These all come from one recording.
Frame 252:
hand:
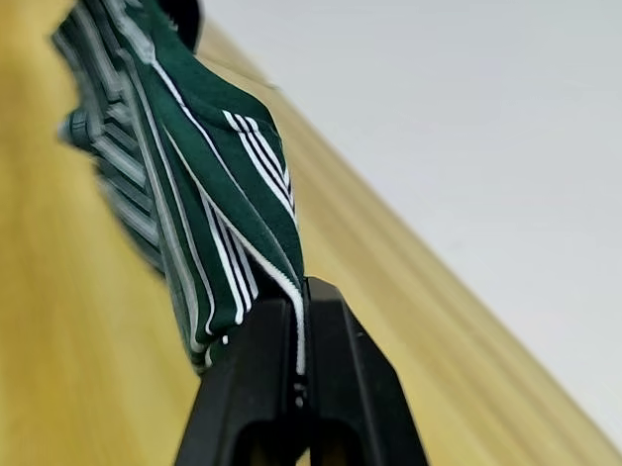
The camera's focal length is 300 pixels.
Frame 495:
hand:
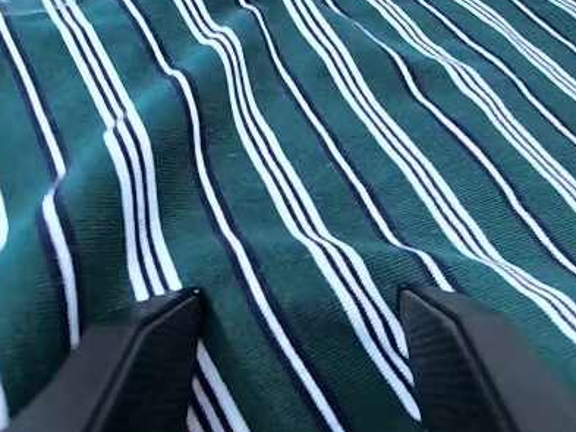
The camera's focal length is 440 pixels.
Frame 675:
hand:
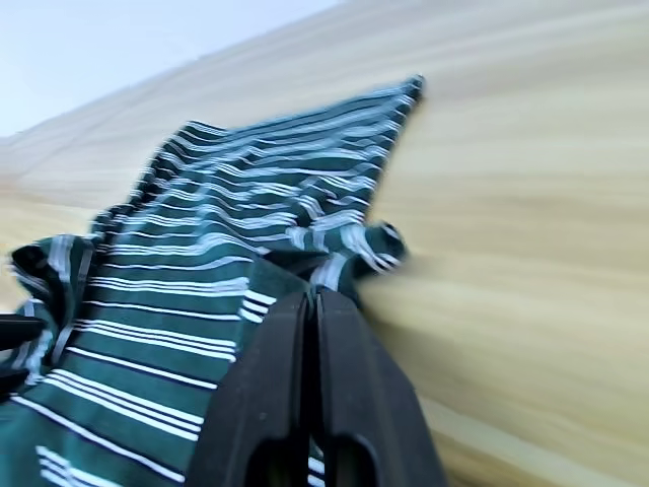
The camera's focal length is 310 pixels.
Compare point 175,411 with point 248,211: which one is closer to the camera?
Point 175,411 is nearer the lens.
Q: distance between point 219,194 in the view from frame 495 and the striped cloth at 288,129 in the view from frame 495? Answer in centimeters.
Estimated: 3.4 centimetres.
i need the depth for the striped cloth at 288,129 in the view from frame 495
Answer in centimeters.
About 14.3 centimetres from the camera.
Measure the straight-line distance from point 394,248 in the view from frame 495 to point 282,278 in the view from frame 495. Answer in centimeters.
Close to 3.1 centimetres.
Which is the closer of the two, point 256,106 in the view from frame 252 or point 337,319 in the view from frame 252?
Point 337,319 in the view from frame 252, by the look of it.
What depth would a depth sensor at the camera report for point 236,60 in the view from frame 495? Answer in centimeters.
Estimated at 15.4 centimetres.
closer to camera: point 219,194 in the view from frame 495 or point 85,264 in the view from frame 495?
I'd say point 85,264 in the view from frame 495.
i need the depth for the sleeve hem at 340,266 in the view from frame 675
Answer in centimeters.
13.6 centimetres.
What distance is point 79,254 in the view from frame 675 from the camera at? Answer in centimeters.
Roughly 24.0 centimetres.
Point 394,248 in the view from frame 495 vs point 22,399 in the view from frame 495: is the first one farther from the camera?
Yes
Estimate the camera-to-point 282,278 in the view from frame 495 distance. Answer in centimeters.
I'd estimate 10.3 centimetres.
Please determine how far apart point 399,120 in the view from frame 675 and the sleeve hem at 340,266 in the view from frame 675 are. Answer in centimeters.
I'd say 14.4 centimetres.
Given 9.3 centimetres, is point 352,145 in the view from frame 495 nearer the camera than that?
No
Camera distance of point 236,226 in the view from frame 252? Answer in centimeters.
Its depth is about 9.8 centimetres.
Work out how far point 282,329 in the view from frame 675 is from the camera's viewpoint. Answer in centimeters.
That's 7.4 centimetres.
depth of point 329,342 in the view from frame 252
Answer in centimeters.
It's 6.4 centimetres away.
